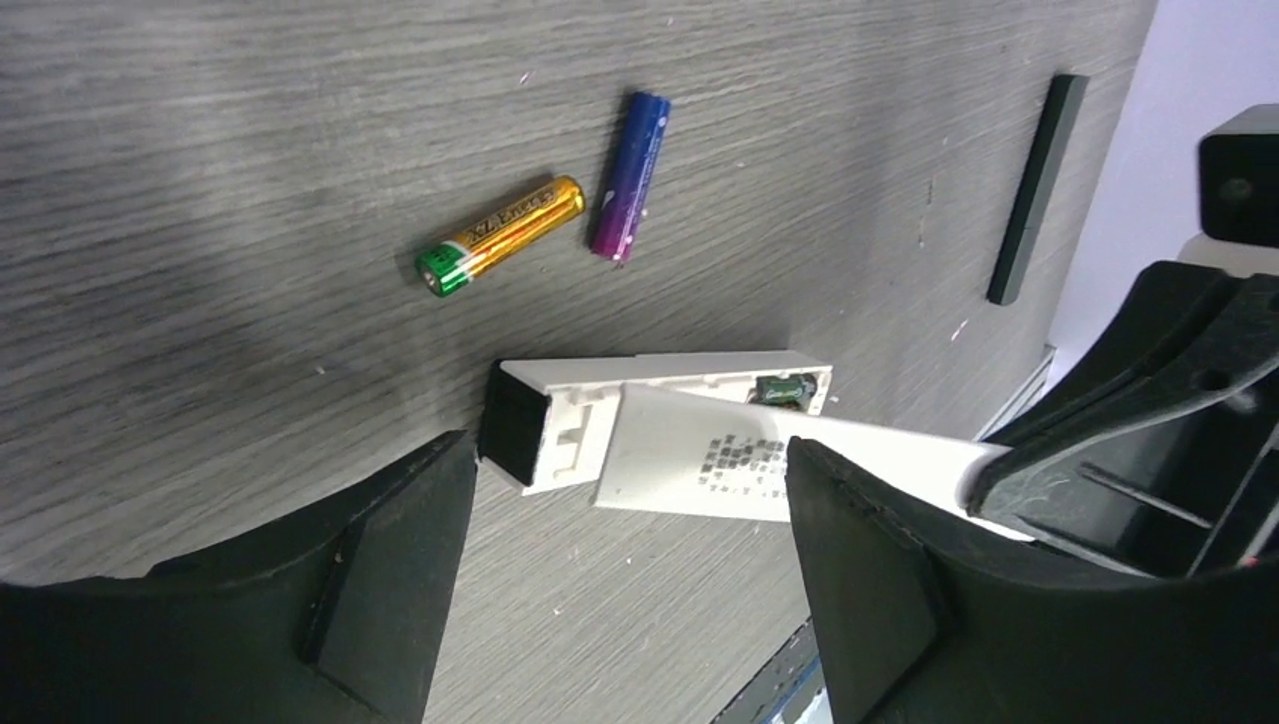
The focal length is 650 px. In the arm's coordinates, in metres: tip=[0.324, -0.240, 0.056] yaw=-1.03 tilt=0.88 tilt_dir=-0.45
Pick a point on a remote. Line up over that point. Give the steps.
Remote: at (570, 430)
Where the gripper would land: (625, 443)
Error right in the picture: about -0.001 m
Error up in the picture: about -0.004 m
Picture right, in the arm's axes = (cos(yaw), sin(yaw)) = (cos(-1.03), sin(-1.03)) = (0.515, -0.857)
Picture up, in the arm's axes = (-sin(yaw), cos(yaw)) = (0.857, 0.515)
Move = error right * picture right + error up * picture up = -0.001 * (0.515, -0.857) + (-0.004) * (0.857, 0.515) = (-0.004, -0.001) m
Target = tip + move = (0.324, -0.240) + (-0.004, -0.001) = (0.320, -0.241) m
Length of the move = sqrt((-0.004)^2 + (-0.001)^2) = 0.004 m
Lined up before the move (within 0.02 m)? 0.004 < 0.02, so yes
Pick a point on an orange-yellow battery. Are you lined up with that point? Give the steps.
Orange-yellow battery: at (503, 234)
Where the gripper would land: (625, 443)
Error right in the picture: about -0.008 m
Error up in the picture: about 0.045 m
Picture right, in the arm's axes = (cos(yaw), sin(yaw)) = (cos(-1.03), sin(-1.03)) = (0.515, -0.857)
Picture up, in the arm's axes = (-sin(yaw), cos(yaw)) = (0.857, 0.515)
Move = error right * picture right + error up * picture up = -0.008 * (0.515, -0.857) + 0.045 * (0.857, 0.515) = (0.034, 0.030) m
Target = tip + move = (0.324, -0.240) + (0.034, 0.030) = (0.358, -0.210) m
Length of the move = sqrt(0.034^2 + 0.030^2) = 0.045 m
Lined up (within 0.02 m)? 0.045 >= 0.02, so no
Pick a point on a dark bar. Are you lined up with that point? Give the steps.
Dark bar: at (1038, 190)
Where the gripper would land: (625, 443)
Error right in the picture: about 0.405 m
Error up in the picture: about 0.004 m
Picture right, in the arm's axes = (cos(yaw), sin(yaw)) = (cos(-1.03), sin(-1.03)) = (0.515, -0.857)
Picture up, in the arm's axes = (-sin(yaw), cos(yaw)) = (0.857, 0.515)
Move = error right * picture right + error up * picture up = 0.405 * (0.515, -0.857) + 0.004 * (0.857, 0.515) = (0.212, -0.345) m
Target = tip + move = (0.324, -0.240) + (0.212, -0.345) = (0.536, -0.585) m
Length of the move = sqrt(0.212^2 + (-0.345)^2) = 0.405 m
Lined up (within 0.02 m)? 0.405 >= 0.02, so no
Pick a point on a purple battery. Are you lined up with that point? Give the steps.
Purple battery: at (629, 175)
Where the gripper would land: (625, 443)
Error right in the picture: about 0.033 m
Error up in the picture: about 0.053 m
Picture right, in the arm's axes = (cos(yaw), sin(yaw)) = (cos(-1.03), sin(-1.03)) = (0.515, -0.857)
Picture up, in the arm's axes = (-sin(yaw), cos(yaw)) = (0.857, 0.515)
Move = error right * picture right + error up * picture up = 0.033 * (0.515, -0.857) + 0.053 * (0.857, 0.515) = (0.062, -0.001) m
Target = tip + move = (0.324, -0.240) + (0.062, -0.001) = (0.386, -0.241) m
Length of the move = sqrt(0.062^2 + (-0.001)^2) = 0.062 m
Lined up (within 0.02 m)? 0.062 >= 0.02, so no
